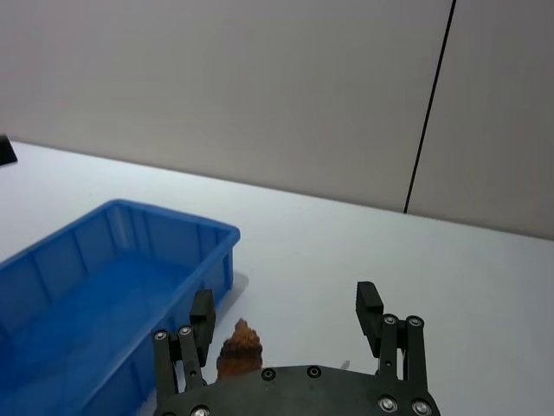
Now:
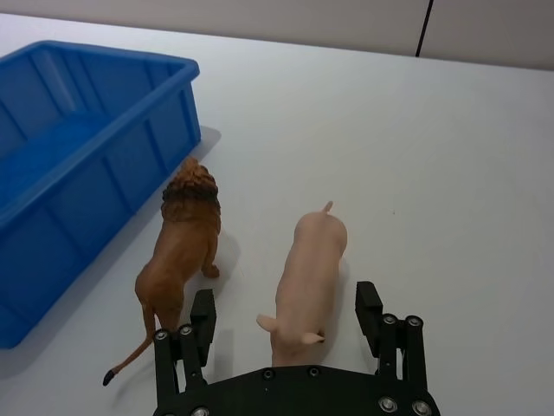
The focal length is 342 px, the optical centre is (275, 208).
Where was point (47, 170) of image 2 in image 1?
[104, 306]
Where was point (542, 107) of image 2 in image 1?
[508, 267]
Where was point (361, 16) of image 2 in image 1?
[360, 180]
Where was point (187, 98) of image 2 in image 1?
[229, 257]
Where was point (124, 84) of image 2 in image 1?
[175, 237]
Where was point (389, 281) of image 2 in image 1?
out of view
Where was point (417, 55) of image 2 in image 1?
[405, 210]
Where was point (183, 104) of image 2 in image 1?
[225, 261]
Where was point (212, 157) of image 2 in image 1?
[242, 301]
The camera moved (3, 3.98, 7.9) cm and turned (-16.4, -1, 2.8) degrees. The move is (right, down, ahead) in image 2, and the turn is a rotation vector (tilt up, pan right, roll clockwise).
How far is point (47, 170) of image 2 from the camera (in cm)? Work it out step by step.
Same point in image 1: (104, 306)
Lens distortion: small
Without the rotation = (104, 306) rotated by (16.4, 1, -2.8) degrees = (121, 213)
Disparity in x = 121 − 47 = 74 px
Pixels from centre = 121 − 275 = -154 px
Depth = (focal length × move right − pixels from centre × move ahead) ÷ disparity = (342 × 3 − (-154) × 7.9) ÷ 74 = (1026 − (-1216.6)) ÷ 74 = 2242.6 ÷ 74 = 30.3 cm
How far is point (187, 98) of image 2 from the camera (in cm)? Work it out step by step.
Same point in image 1: (229, 257)
Lens distortion: small
Without the rotation = (229, 257) rotated by (16.4, 1, -2.8) degrees = (235, 161)
Disparity in y = 161 − 98 = 63 px
Pixels from centre = 161 − 208 = -47 px
Depth = (focal length × move down − pixels from centre × move ahead) ÷ disparity = (342 × 3.98 − (-47) × 7.9) ÷ 63 = (1361.16 − (-371.3)) ÷ 63 = 1732.46 ÷ 63 = 27.5 cm
